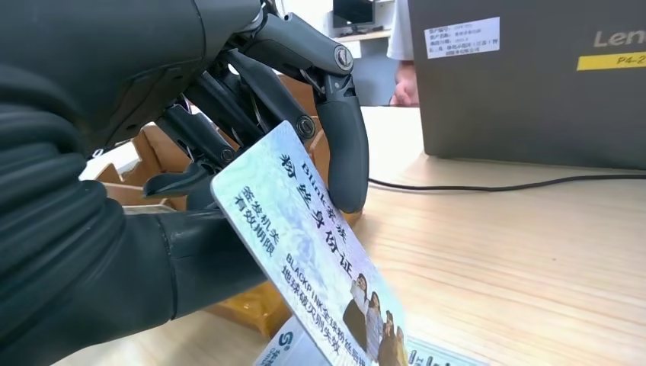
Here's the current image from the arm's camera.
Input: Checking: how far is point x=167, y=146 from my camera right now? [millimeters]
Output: ~278 millimeters
